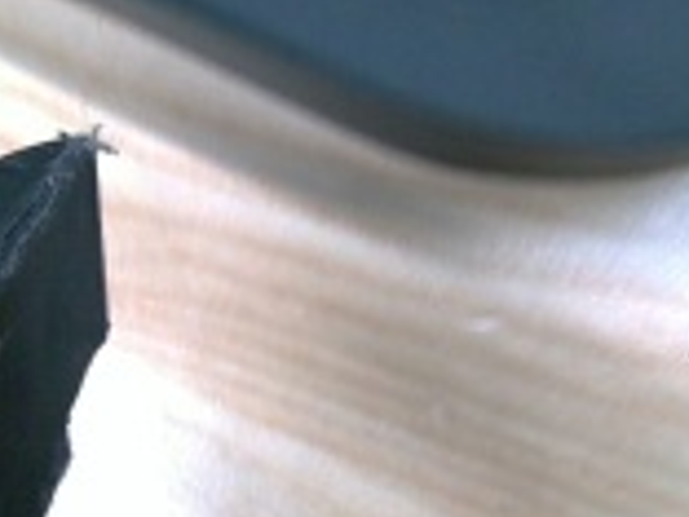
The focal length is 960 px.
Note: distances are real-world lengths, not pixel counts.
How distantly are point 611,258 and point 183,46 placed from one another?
7.8cm

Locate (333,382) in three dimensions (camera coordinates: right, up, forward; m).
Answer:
(-0.002, -0.019, 0.153)

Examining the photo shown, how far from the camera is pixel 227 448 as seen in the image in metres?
0.15

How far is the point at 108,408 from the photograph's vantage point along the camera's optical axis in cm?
15.3

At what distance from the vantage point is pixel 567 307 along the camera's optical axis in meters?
0.15

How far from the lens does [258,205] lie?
0.511ft

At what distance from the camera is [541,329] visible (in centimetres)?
15.4

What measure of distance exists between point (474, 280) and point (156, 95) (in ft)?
0.20

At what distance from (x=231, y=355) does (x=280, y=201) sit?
26mm

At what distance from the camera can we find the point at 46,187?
0.09m

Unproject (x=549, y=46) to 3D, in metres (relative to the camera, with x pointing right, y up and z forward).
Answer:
(0.034, 0.035, 0.156)

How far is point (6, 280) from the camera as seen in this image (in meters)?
0.08

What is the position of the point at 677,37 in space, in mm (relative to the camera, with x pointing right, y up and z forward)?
(55, 36, 156)

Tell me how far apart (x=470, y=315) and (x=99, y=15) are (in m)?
0.08

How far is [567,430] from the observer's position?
152mm

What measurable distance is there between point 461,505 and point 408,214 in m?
0.05

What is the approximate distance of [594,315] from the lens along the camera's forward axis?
6.05 inches
